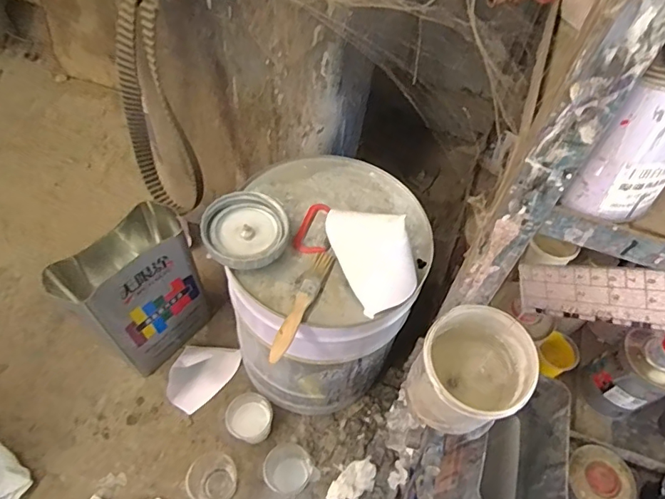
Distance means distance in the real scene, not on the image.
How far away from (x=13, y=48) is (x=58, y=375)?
89.8 cm

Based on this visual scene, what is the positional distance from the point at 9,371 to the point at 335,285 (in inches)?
25.38

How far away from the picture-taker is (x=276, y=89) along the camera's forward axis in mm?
687

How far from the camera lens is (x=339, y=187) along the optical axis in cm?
67.3

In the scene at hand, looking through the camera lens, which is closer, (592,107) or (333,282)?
(592,107)

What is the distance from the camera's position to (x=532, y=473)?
2.117 feet

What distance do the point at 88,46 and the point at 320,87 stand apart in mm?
816

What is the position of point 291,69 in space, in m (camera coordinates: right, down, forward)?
(-0.054, -0.237, 0.653)

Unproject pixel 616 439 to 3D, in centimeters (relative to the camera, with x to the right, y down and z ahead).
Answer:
(45.6, 30.5, 76.8)

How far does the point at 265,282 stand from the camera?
58.0 cm

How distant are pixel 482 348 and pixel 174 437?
22.69 inches

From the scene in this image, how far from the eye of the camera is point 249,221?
1.969 ft

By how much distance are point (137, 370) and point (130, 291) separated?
0.18m

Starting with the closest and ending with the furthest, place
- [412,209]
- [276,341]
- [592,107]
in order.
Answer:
[592,107]
[276,341]
[412,209]

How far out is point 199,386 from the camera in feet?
2.76

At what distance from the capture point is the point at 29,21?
1.25m

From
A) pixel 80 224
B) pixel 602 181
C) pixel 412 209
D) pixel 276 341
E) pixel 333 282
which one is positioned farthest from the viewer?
pixel 80 224

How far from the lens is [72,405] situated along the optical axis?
0.82 m

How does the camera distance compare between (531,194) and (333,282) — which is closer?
(531,194)

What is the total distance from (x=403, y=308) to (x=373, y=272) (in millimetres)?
71

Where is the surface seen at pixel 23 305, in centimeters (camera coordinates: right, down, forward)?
(-56.5, 10.3, 91.9)

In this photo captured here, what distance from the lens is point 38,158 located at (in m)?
1.11

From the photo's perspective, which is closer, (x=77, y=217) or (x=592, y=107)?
(x=592, y=107)
